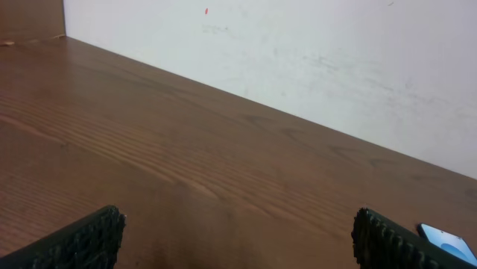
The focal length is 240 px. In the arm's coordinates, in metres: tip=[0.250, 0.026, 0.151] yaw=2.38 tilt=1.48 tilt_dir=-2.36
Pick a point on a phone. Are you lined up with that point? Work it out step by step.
Phone: at (449, 242)
Where the gripper would land if it went straight down: below the picture
Gap right in the picture ≈ 0.379 m
Gap up in the picture ≈ 0.162 m
Picture right, in the arm's axes = (cos(yaw), sin(yaw)) = (cos(2.38), sin(2.38)) = (-0.724, 0.690)
Picture up, in the arm's axes = (-sin(yaw), cos(yaw)) = (-0.690, -0.724)
Move = gap right × picture right + gap up × picture up = 0.379 × (-0.724, 0.690) + 0.162 × (-0.690, -0.724) = (-0.386, 0.144) m
New position = tip + move = (0.250, 0.026) + (-0.386, 0.144) = (-0.136, 0.170) m
Length of the move = √((-0.386)² + 0.144²) = 0.412 m
Lined up (within 0.02 m)? 0.412 ≥ 0.02, so no
